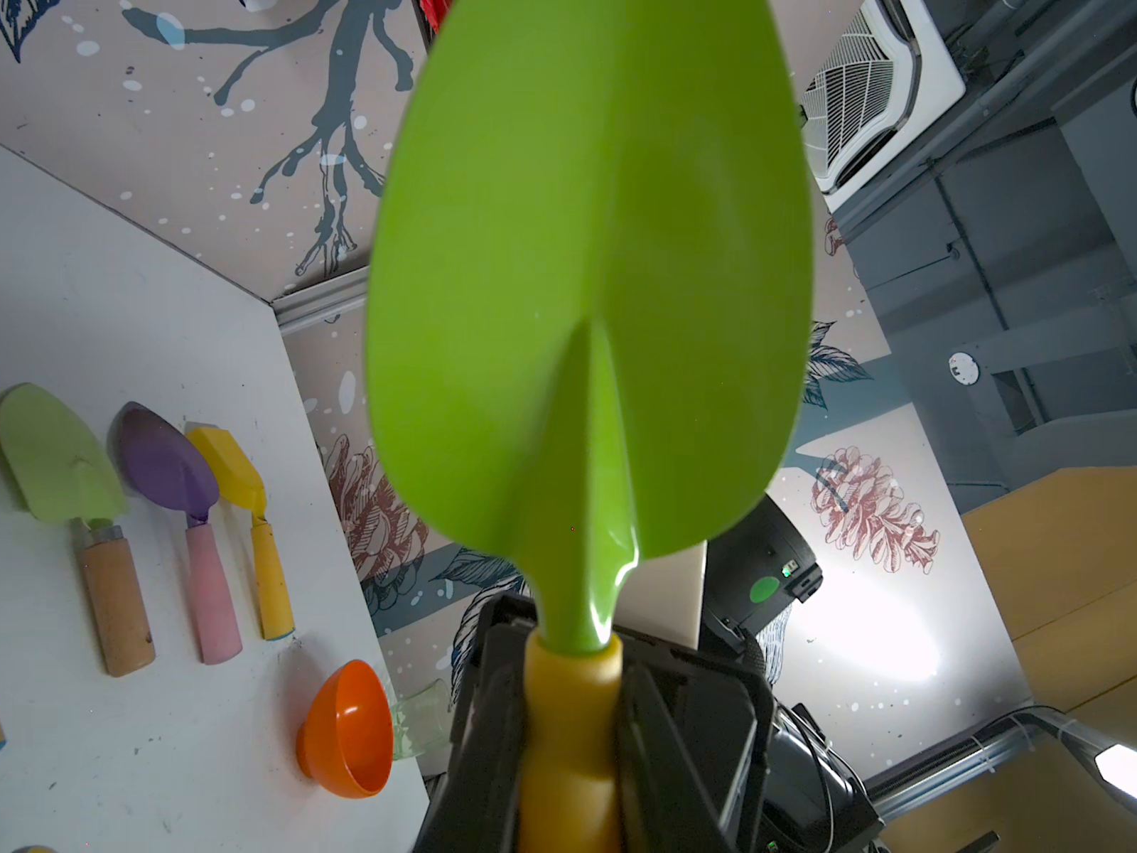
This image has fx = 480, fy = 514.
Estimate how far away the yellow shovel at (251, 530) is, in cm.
43.6
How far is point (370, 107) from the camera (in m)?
0.540
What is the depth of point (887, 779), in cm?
76.2
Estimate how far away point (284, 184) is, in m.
0.586
